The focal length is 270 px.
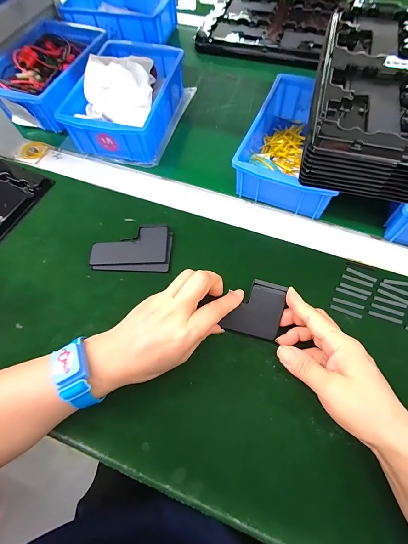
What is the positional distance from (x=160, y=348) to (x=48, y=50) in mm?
553

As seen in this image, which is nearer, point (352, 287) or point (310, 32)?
point (352, 287)

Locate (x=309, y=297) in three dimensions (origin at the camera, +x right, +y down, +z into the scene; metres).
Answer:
(0.127, 0.032, 0.321)

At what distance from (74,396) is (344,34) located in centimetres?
50.6

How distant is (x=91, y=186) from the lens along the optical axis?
1.381ft

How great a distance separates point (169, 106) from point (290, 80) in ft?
0.61

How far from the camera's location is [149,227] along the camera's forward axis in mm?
368

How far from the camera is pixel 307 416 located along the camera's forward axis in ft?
0.87

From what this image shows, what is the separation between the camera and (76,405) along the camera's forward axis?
0.24 metres

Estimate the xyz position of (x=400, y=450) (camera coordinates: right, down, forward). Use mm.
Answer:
(142, 130, 187)

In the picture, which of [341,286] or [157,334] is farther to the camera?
[341,286]

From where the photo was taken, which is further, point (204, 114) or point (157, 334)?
point (204, 114)

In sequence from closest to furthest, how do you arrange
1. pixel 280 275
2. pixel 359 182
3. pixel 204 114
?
pixel 359 182 → pixel 280 275 → pixel 204 114

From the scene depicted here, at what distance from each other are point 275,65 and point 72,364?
0.61 metres

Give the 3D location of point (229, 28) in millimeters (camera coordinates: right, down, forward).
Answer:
(51, -481, 559)

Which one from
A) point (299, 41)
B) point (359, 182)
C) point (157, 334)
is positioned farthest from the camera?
point (299, 41)

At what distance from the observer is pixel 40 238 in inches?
14.98

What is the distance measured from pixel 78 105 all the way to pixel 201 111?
0.18 meters

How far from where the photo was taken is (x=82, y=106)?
1.395ft

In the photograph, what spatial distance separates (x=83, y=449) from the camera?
0.26m

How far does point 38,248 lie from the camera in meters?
0.37

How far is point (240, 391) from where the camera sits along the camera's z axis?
0.28 meters

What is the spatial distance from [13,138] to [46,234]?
17.5cm
